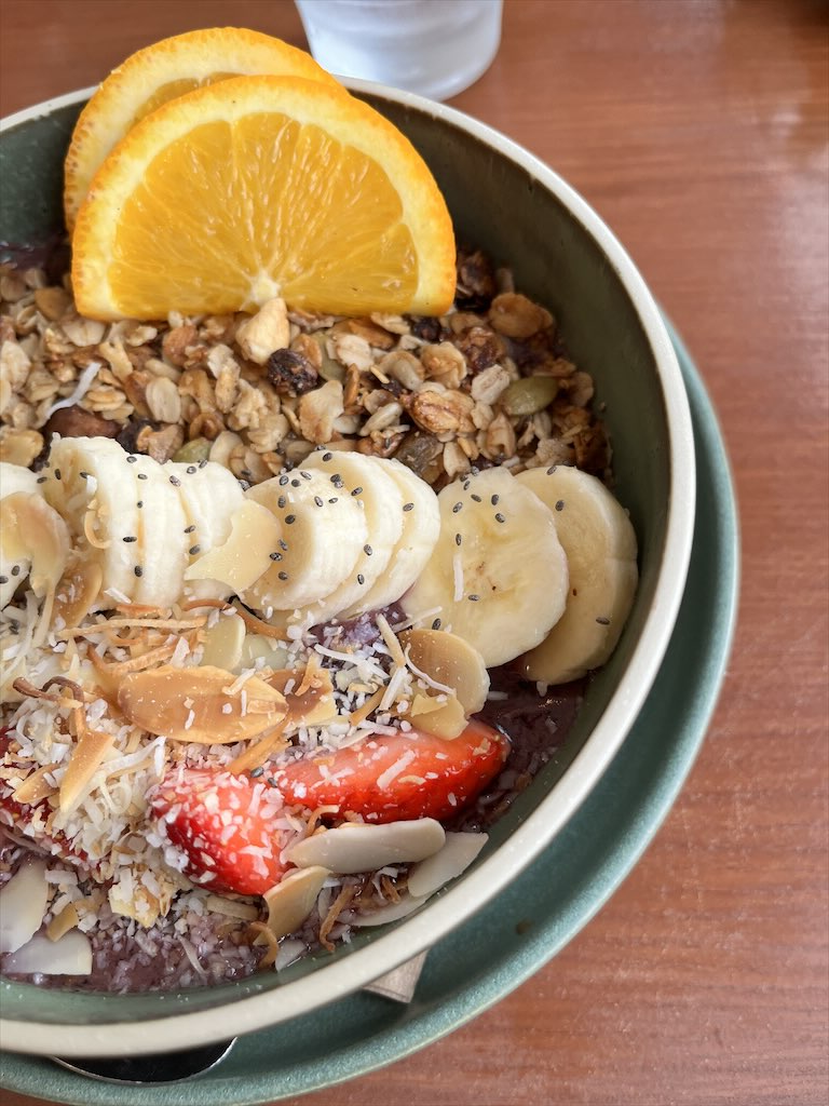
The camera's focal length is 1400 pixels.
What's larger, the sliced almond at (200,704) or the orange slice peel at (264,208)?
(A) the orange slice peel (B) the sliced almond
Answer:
A
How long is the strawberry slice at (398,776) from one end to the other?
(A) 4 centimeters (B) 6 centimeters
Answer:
A
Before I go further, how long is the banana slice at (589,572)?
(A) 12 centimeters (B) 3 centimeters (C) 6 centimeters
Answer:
B
